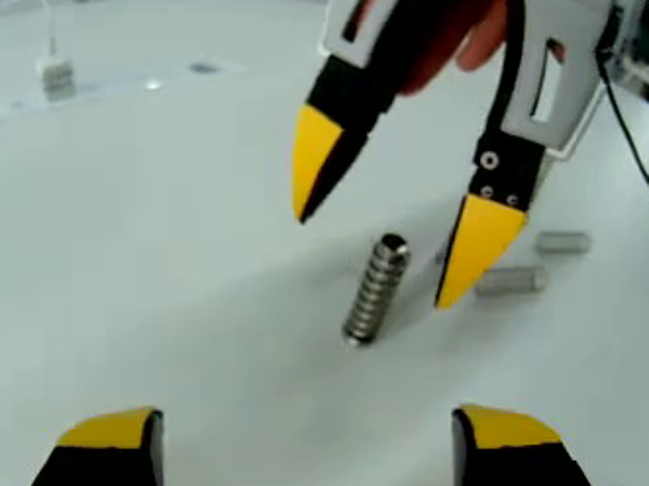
Q1. Is pixel column 16, row 283 more in the foreground than pixel column 575, row 10? Reply YES or NO.
A1. NO.

Q2. how far is it the coiled spring at column 377, row 291 to pixel column 573, row 44
Reply in plain English.
A2. Roughly 11.5 centimetres in a straight line.

Q3. Tell me how far it is between pixel column 244, row 234 and pixel column 110, row 140. Reply in plain English.
A3. That's roughly 14.4 centimetres.

Q4. Okay, pixel column 110, row 140 versus the coiled spring at column 377, row 291: which one's closer to the camera? Reply in plain English.
A4. The nearer one is the coiled spring at column 377, row 291.

Q5. Along the viewing direction, how far away is pixel column 406, row 306? Reply in plain English.
A5. Roughly 20.9 centimetres.

Q6. For pixel column 161, row 198 and pixel column 573, row 44, which is farther from the camera? Reply in plain English.
A6. I'd go with pixel column 161, row 198.

Q7. is pixel column 244, row 234 closer than 10 centimetres to the camera
Reply YES or NO.
A7. NO.

